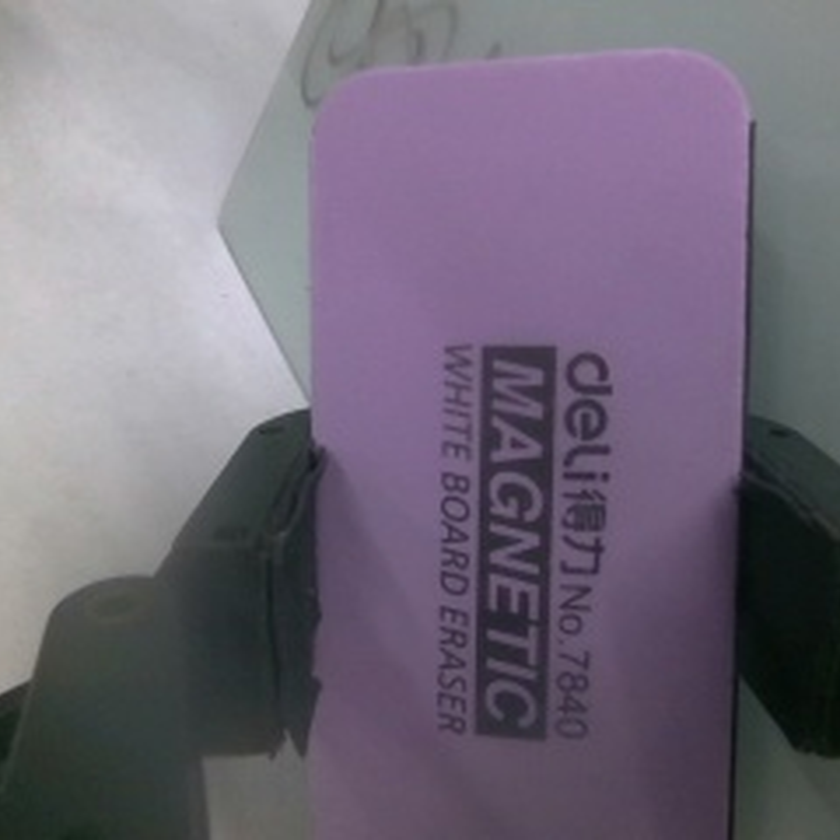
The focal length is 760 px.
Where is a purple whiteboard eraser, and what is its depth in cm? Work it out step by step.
Location: (533, 183)
Endpoints: (322, 445), (738, 447)
Apparent size = √((738 - 322)² + (447 - 445)²) = 416 px
Physical size ≈ 4.3 cm
Depth = focal length · physical size / apparent size = 760 · 4.3 / 416 = 7.9 cm
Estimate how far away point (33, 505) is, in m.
0.15
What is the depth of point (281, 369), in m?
0.18
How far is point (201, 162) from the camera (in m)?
0.22
